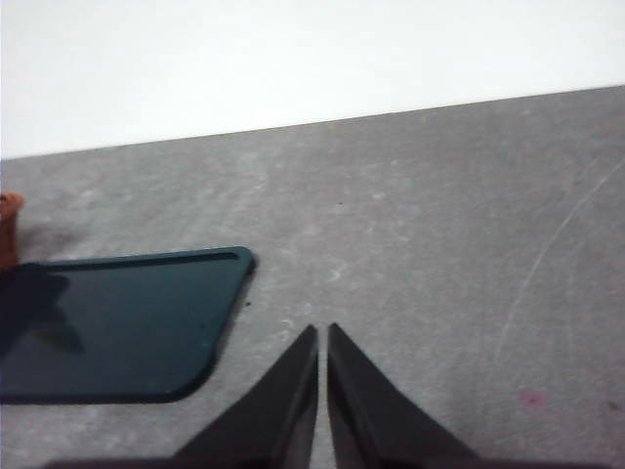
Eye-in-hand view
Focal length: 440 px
**Question:** The flat dark tray seen at x=116, y=321: left or right of the hand?
**Answer:** left

**Question:** How far must the end effector move forward until its tips are level with the flat dark tray seen at x=116, y=321? No need to be exact. Say it as you would aloud.
**Answer:** one hundred ninety-five millimetres

